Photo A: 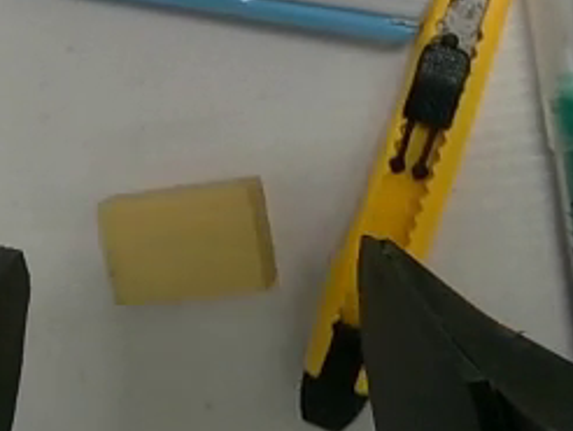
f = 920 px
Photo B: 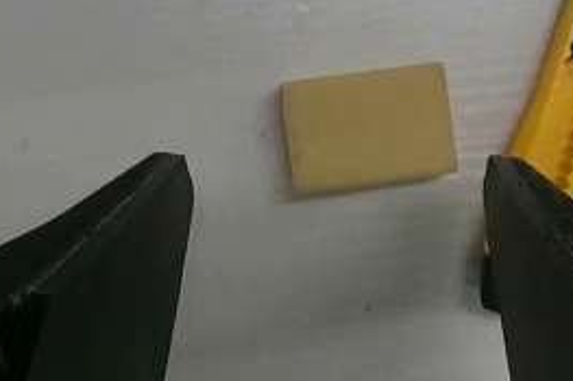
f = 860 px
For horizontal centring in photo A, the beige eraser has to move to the right.
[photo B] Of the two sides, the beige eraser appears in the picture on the right.
